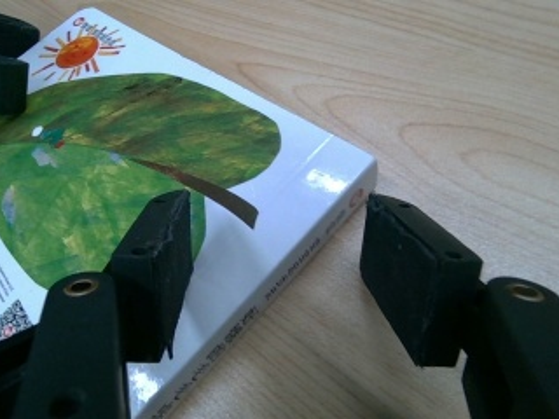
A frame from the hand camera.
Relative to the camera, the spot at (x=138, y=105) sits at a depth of 5.8 inches.
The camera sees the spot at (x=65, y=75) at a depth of 6.6 inches.
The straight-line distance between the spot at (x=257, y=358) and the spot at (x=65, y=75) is 6.0 inches.
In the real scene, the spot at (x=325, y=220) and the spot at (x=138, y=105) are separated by 3.6 inches, point to point.
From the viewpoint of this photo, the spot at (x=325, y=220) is 4.0 inches away.
